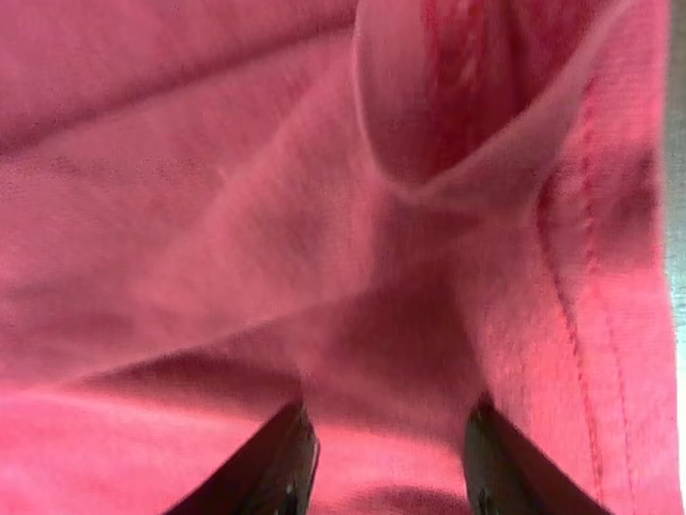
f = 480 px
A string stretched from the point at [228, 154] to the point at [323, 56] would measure 2.5 cm.
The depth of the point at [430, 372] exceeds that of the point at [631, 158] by 2.1 cm.
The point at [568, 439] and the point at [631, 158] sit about 5.6 cm from each other.
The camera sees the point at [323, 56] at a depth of 7.9 cm.
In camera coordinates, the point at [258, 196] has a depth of 9.1 cm.
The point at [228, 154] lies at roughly 9.0 cm from the camera.
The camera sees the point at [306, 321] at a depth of 9.8 cm.
